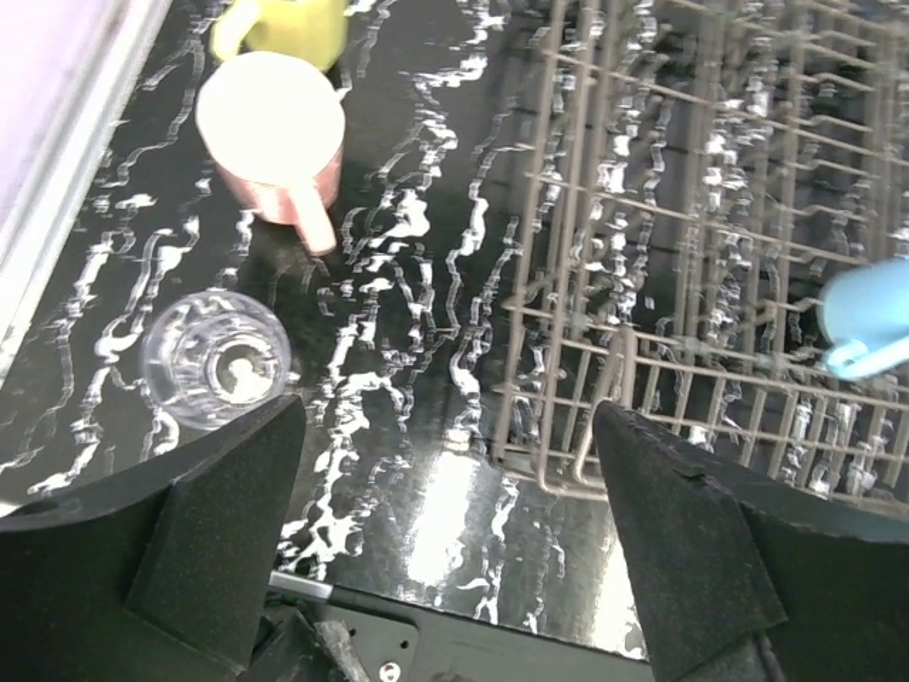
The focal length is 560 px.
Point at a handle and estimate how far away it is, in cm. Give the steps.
Position in the image: (314, 223)
Endpoints: (298, 188), (325, 253)
Size in the image = sqrt((325 - 298)^2 + (253 - 188)^2) = 70 px
True size ≈ 4.3 cm
Distance = focal length * true size / size in the image = 560 * 4.3 / 70 = 34.4 cm
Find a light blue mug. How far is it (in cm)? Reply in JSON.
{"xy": [867, 299], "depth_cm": 43.6}
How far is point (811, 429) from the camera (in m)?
0.504
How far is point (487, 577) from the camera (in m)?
0.434
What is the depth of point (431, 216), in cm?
46.0
